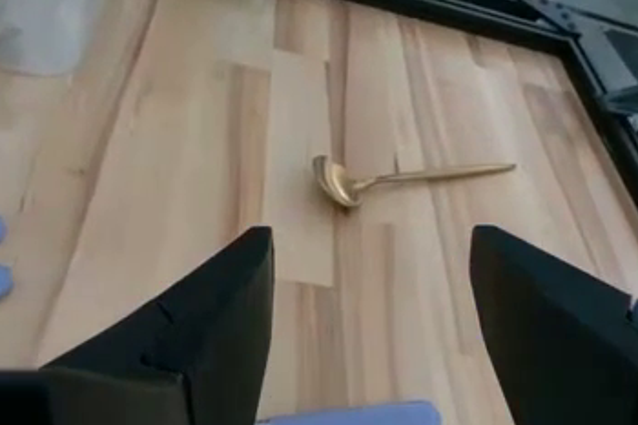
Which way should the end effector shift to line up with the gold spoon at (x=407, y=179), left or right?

right

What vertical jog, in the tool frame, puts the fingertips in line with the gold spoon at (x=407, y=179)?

down: 0.104 metres

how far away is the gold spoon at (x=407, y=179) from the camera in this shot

0.396 metres

